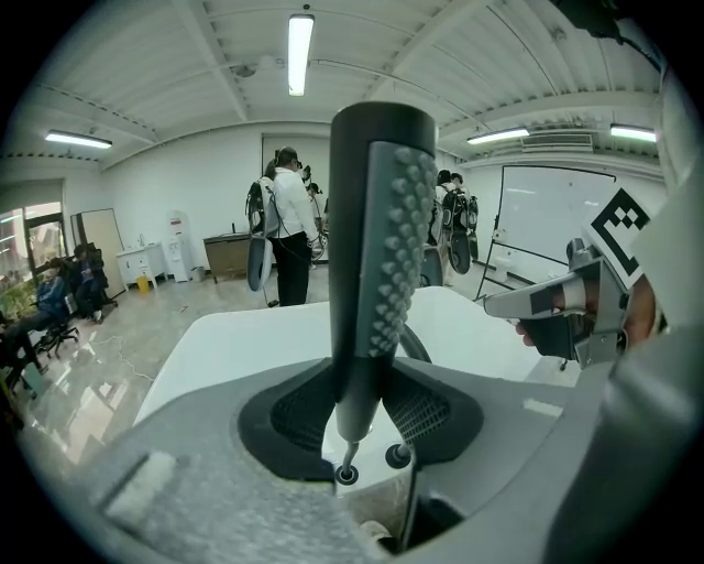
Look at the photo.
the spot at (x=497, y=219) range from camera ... 145 cm
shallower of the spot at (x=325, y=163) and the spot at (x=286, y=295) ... The spot at (x=286, y=295)
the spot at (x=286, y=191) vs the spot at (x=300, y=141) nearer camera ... The spot at (x=286, y=191)
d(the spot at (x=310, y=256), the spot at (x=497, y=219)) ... 198 cm
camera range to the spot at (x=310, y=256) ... 128 cm
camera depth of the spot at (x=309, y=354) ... 55 cm
